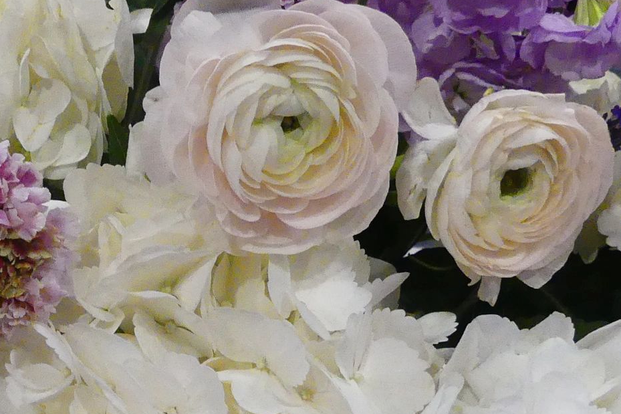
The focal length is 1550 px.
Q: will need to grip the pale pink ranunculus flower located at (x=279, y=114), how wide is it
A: 0.066 metres
